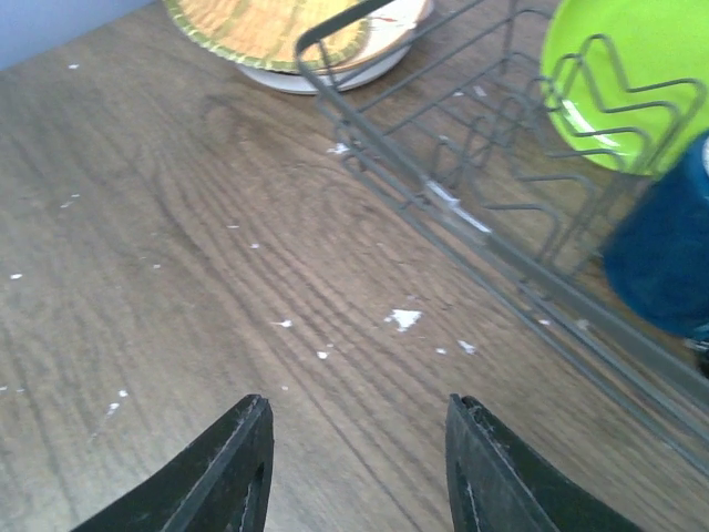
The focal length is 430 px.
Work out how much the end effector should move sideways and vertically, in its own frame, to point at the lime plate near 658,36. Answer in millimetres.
right by 197, then up by 89

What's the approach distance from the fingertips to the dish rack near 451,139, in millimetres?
303

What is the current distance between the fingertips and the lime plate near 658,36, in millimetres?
331

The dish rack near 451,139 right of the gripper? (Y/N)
Y

